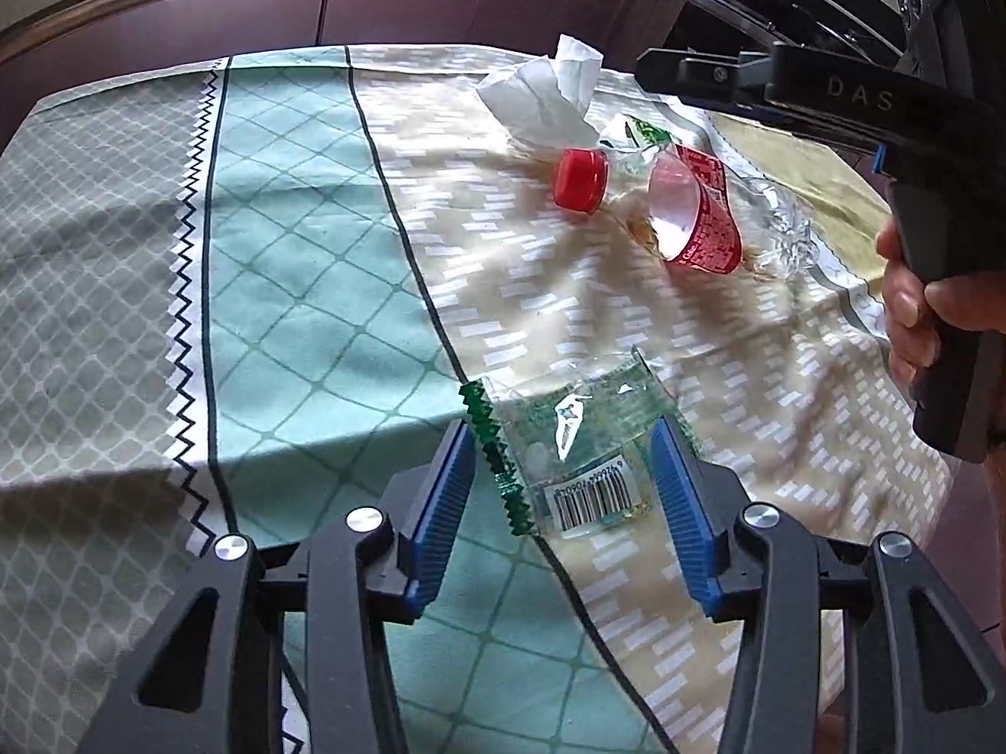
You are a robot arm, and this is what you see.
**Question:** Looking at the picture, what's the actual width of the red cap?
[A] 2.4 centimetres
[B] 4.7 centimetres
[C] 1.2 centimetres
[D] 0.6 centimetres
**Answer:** A

